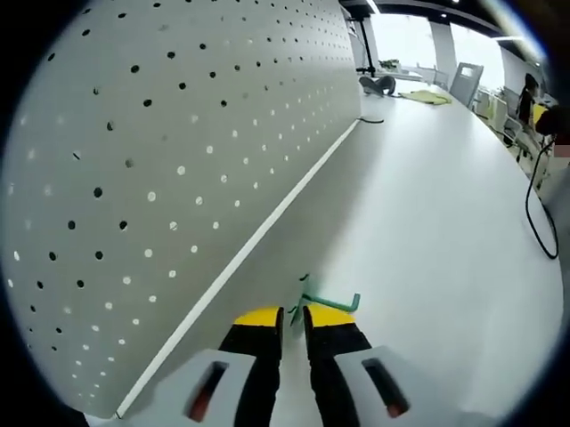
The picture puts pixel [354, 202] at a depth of 0.19 m.
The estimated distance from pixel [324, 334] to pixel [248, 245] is 0.12 m.
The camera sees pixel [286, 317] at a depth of 0.12 m.
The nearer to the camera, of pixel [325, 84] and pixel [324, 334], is pixel [324, 334].
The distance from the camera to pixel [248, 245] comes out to 0.18 m.
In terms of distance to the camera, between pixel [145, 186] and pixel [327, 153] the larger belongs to pixel [327, 153].
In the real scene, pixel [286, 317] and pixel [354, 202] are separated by 0.13 m, point to point.
